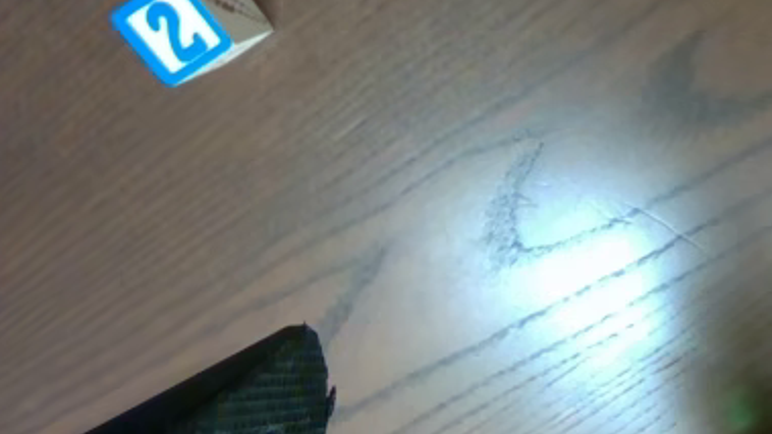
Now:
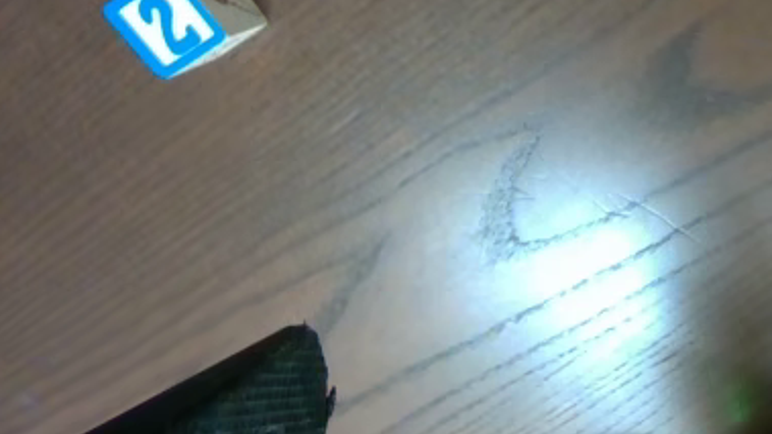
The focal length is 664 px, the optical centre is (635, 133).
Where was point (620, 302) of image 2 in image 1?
[623, 308]
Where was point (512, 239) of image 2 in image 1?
[515, 245]
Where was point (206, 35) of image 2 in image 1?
[213, 43]
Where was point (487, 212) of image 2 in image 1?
[491, 219]
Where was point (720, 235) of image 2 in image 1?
[722, 241]
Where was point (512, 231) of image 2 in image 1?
[515, 237]
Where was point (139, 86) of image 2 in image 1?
[146, 93]
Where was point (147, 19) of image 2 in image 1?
[154, 27]
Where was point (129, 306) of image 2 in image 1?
[134, 312]
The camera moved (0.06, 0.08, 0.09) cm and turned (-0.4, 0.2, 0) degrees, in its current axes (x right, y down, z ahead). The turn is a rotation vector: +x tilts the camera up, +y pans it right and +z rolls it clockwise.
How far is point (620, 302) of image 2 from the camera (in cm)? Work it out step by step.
In image 1: (623, 308)
Lens distortion: small
Without the rotation = (623, 308) rotated by (0.4, -0.2, 0) degrees = (621, 303)
Parallax in x = 621 - 620 = 1 px, too small to triangulate
Depth by eye ≈ 29.7 cm
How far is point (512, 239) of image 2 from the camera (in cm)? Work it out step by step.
In image 1: (515, 245)
Lens distortion: small
Without the rotation = (515, 245) rotated by (0.4, -0.2, 0) degrees = (513, 240)
Parallax in x = 513 - 512 = 1 px, too small to triangulate
Depth by eye ≈ 28.4 cm
